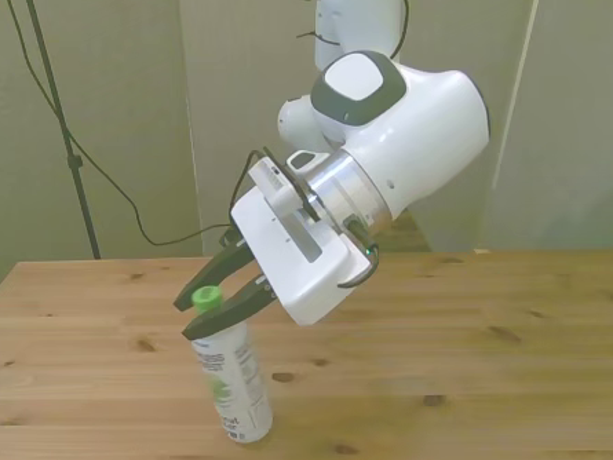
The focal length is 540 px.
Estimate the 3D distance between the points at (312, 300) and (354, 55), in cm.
25.2
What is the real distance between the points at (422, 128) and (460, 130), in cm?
3.3
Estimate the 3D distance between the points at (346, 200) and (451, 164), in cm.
10.0
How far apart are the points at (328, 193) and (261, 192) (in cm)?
11.8
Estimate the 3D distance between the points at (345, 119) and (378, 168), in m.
0.063
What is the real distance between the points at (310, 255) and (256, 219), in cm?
10.2
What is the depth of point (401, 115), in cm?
47.7
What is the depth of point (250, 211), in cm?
56.9
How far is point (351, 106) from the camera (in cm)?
49.5
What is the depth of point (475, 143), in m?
0.478
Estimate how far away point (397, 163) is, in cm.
47.3
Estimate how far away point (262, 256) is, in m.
0.506
